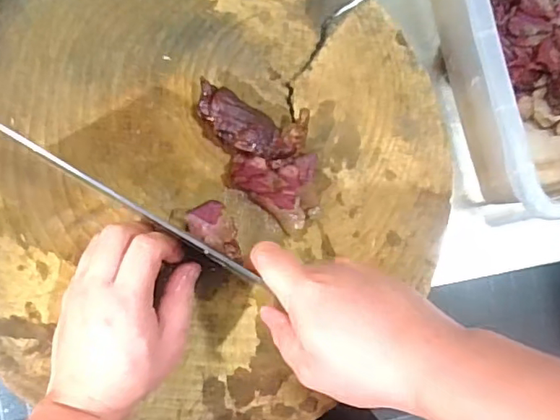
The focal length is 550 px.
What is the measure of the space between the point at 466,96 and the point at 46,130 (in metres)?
0.371

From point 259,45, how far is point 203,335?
238mm

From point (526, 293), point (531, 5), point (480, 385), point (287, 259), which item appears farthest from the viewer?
point (526, 293)

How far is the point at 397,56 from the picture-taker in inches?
18.25

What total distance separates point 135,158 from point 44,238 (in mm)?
93

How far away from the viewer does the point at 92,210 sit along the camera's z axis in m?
0.424

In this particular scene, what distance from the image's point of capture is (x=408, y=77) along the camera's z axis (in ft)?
1.522

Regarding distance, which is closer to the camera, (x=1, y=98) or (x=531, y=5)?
(x=1, y=98)

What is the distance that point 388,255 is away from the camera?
452 mm

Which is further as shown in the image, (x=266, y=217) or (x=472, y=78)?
(x=472, y=78)

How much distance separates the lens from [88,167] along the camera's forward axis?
425 millimetres

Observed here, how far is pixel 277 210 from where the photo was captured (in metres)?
0.432

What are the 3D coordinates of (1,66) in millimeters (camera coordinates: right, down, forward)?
(-213, -109, 414)

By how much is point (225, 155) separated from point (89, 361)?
0.612 feet

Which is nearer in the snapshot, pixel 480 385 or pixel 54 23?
pixel 480 385

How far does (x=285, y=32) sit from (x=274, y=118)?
7.3cm

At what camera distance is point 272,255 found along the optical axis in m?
0.334

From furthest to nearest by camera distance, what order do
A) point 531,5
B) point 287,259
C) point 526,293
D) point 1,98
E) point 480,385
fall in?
point 526,293
point 531,5
point 1,98
point 287,259
point 480,385

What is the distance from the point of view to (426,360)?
0.288 m

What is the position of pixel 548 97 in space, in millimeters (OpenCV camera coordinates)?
(271, -114, 572)

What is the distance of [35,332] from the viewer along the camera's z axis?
400 mm

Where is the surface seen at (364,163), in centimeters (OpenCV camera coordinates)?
(6.9, -3.8, 45.6)
